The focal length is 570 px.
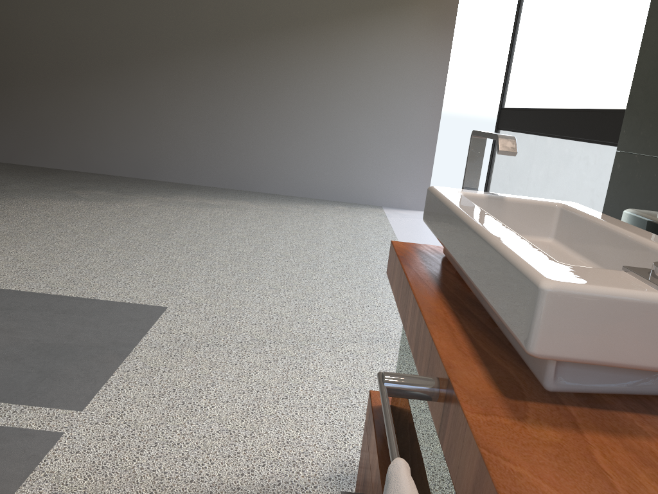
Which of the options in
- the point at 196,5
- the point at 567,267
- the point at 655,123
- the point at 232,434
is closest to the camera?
the point at 567,267

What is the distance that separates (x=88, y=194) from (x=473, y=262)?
190 inches

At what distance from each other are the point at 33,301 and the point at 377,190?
4198 millimetres

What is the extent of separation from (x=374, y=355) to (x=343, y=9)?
442 cm

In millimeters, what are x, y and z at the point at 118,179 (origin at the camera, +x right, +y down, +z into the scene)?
(-2212, -646, 5990)

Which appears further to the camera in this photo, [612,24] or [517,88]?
[517,88]

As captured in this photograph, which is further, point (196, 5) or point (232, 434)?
point (196, 5)

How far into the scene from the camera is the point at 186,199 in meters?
5.38

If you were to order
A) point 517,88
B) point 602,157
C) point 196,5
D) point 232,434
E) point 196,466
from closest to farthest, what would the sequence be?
point 196,466 < point 232,434 < point 602,157 < point 517,88 < point 196,5

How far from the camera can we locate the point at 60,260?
3.18 meters

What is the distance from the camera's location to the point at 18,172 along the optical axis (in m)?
5.72

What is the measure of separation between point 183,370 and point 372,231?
302 cm

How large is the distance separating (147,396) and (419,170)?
15.6ft

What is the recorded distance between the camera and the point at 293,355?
234cm

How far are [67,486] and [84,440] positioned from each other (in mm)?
202

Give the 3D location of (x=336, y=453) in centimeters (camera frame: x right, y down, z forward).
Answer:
(2, 64, 171)

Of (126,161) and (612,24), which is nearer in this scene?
(612,24)

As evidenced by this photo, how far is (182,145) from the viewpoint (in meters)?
6.14

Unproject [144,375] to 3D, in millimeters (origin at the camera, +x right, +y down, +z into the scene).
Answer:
(-660, 478, 2036)

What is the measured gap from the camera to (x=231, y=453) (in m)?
1.65

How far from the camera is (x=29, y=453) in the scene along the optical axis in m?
1.55

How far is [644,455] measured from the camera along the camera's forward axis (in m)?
0.57

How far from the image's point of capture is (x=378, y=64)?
5.93 m
